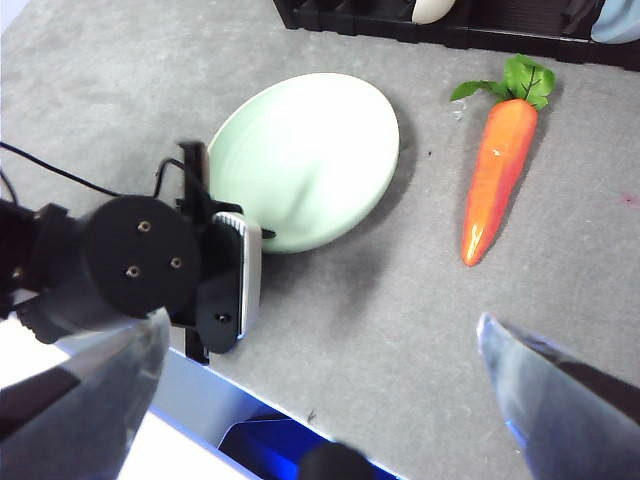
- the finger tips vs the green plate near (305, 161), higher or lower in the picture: lower
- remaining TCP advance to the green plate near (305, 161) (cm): 33.1
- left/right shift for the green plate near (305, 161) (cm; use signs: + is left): 2.2
